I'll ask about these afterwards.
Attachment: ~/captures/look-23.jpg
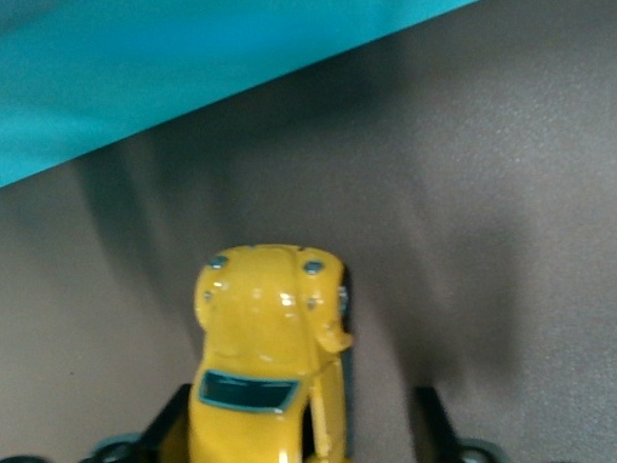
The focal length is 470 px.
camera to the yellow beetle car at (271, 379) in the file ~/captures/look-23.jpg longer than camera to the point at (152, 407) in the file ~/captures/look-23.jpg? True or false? False.
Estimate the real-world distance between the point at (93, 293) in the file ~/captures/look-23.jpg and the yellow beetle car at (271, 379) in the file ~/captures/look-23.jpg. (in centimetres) 8.9 cm.
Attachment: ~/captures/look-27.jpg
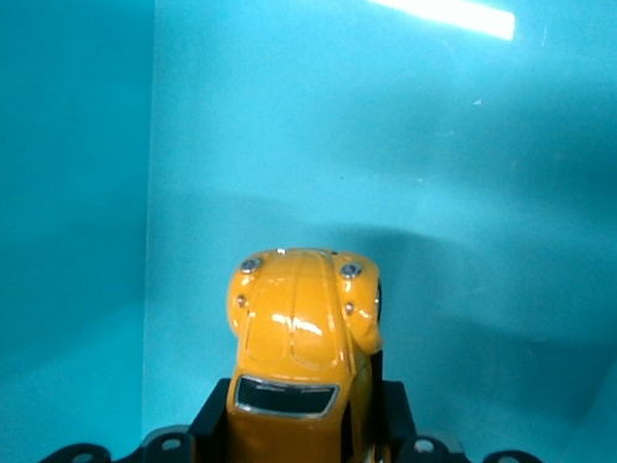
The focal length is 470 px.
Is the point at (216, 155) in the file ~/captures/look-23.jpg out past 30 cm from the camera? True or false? False.
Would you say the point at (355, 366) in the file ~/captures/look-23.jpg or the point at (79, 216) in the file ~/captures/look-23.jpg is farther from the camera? The point at (79, 216) in the file ~/captures/look-23.jpg.
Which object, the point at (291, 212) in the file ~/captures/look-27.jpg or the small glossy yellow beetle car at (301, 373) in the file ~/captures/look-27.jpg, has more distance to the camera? The point at (291, 212) in the file ~/captures/look-27.jpg.
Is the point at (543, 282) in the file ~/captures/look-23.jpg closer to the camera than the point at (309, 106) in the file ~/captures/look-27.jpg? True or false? True.
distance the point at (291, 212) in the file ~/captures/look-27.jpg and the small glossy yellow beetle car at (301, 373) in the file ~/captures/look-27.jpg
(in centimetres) 9.6 cm.
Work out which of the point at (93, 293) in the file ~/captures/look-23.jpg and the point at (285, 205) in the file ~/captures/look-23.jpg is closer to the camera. The point at (285, 205) in the file ~/captures/look-23.jpg.
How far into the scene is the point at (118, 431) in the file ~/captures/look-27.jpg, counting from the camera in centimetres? 25.7 cm.
